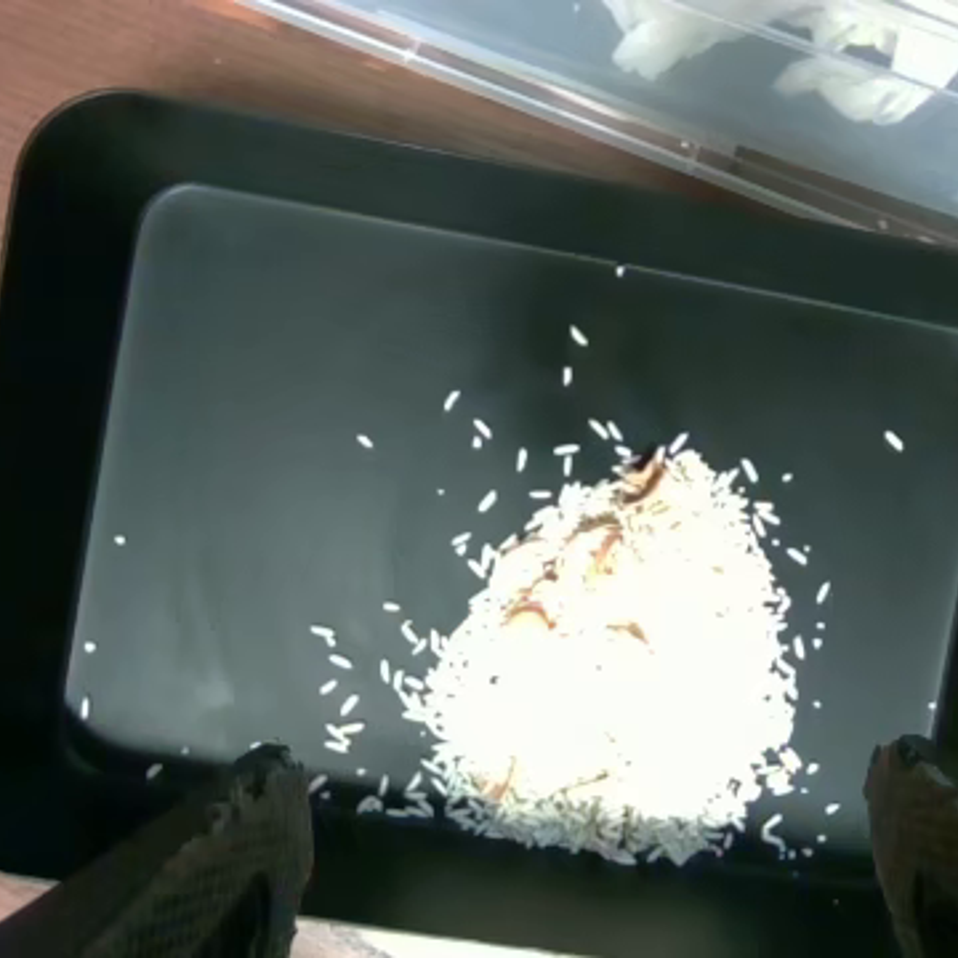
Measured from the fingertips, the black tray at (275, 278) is 7.4 in away.
